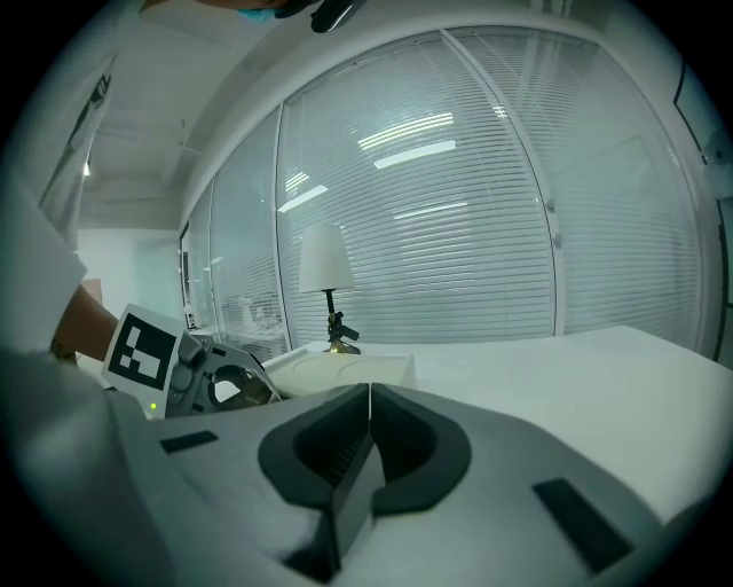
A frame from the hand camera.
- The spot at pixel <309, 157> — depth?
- 69.7 centimetres
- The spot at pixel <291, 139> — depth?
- 74.9 centimetres
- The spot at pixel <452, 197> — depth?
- 47.5 centimetres
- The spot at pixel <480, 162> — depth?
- 41.8 centimetres
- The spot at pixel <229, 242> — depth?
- 108.1 centimetres
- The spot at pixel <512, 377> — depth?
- 25.7 centimetres
